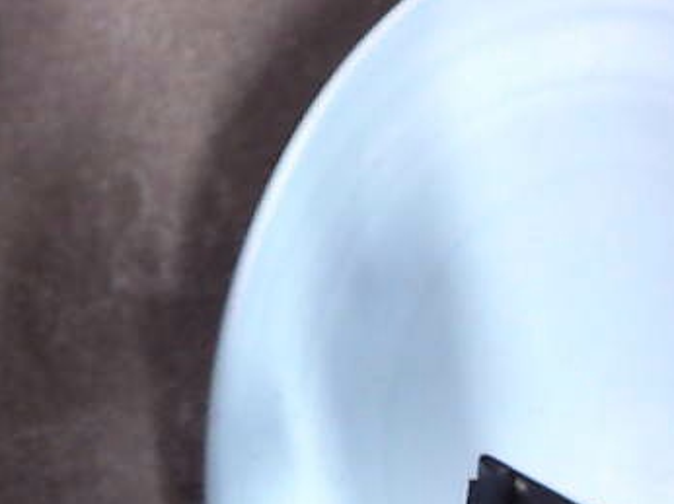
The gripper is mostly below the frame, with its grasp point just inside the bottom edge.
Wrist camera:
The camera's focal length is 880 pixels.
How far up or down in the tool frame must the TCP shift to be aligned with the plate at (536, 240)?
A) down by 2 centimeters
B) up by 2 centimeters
B
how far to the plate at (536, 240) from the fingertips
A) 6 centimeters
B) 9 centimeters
B
